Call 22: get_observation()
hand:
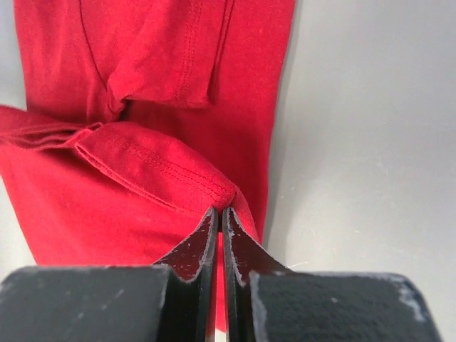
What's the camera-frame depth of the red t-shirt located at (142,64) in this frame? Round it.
The red t-shirt located at (142,64) sits about 20 cm away.
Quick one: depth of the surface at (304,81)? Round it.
It's about 20 cm away.
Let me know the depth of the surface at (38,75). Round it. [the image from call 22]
Around 25 cm.
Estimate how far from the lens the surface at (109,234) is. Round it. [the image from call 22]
The surface at (109,234) sits about 23 cm away.
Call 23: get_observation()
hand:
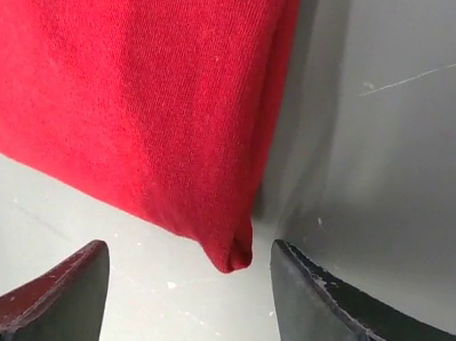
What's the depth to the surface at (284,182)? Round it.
It's about 14 cm away.
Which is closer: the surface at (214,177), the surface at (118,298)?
Should be the surface at (214,177).
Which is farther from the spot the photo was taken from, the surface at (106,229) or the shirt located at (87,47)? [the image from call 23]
I think the surface at (106,229).
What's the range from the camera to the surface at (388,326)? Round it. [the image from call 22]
The depth is 3 cm.
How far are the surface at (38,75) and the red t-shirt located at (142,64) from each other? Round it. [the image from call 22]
Just about 12 cm.
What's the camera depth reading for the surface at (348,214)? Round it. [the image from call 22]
The depth is 21 cm.
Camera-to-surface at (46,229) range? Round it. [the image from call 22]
That's 27 cm.
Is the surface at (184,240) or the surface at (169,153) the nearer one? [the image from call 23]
Should be the surface at (169,153).
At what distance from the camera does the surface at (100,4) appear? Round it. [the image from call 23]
I'd estimate 14 cm.
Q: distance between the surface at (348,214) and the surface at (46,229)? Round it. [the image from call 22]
roughly 27 cm
